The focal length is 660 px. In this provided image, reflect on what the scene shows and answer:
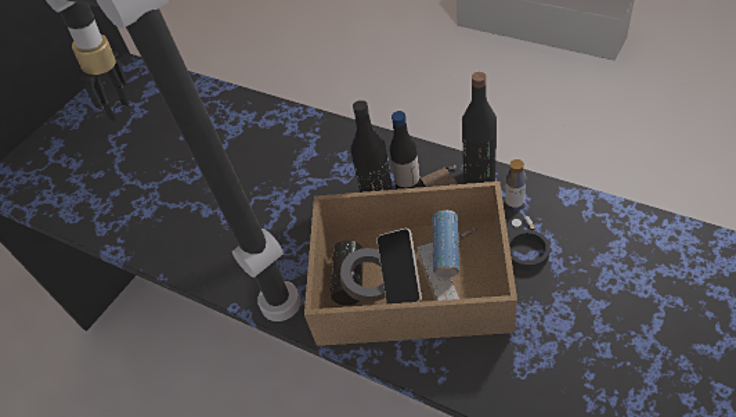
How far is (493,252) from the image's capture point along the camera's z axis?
141.7 centimetres

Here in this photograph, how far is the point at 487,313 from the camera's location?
123.4 cm

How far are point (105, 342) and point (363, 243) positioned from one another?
1.22 meters

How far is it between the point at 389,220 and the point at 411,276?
22.9 centimetres

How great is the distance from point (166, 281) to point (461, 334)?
26.42 inches

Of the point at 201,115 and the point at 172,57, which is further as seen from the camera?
the point at 201,115

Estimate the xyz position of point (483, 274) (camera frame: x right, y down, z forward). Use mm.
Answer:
(246, 141, 1383)

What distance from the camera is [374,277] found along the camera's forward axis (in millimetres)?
1418

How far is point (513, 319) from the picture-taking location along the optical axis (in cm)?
124.8

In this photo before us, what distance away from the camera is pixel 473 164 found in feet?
4.87

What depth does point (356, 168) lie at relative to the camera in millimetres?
1437

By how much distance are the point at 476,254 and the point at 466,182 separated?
206 millimetres

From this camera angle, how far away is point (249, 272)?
1259 mm

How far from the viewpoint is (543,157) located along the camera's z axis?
8.294 feet

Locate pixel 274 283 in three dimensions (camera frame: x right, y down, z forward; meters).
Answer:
(-0.184, 0.149, 1.313)
